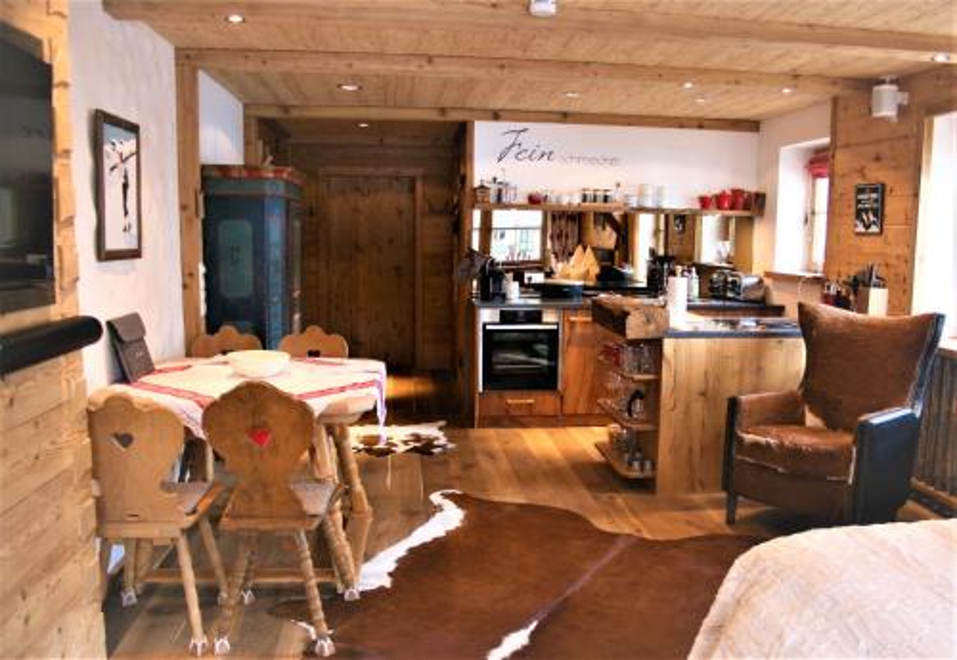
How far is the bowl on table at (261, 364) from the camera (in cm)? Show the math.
Edge pixels: (227, 362), (290, 362)
True span ≈ 26.9 cm
Span in the image = 290 − 227 = 63 px
Focal length ≈ 830 px
Distance from the camera = focal length × true span / span in the image = 830 × 26.9 / 63 = 354.4 cm
